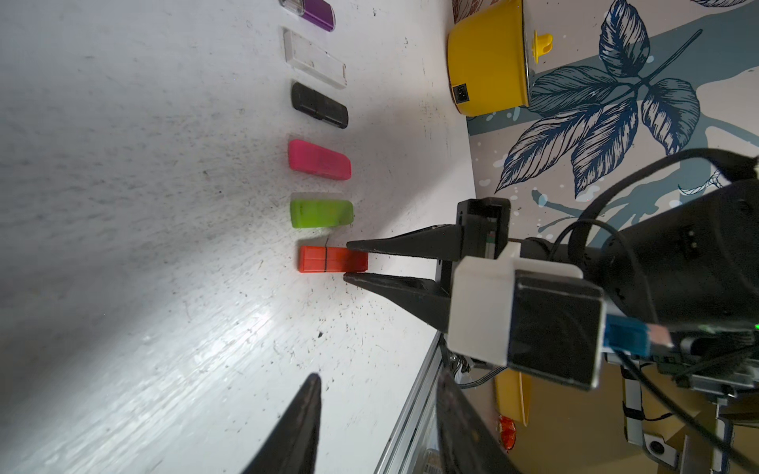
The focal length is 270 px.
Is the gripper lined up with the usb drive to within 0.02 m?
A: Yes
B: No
B: No
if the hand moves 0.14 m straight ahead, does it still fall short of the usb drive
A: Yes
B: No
B: No
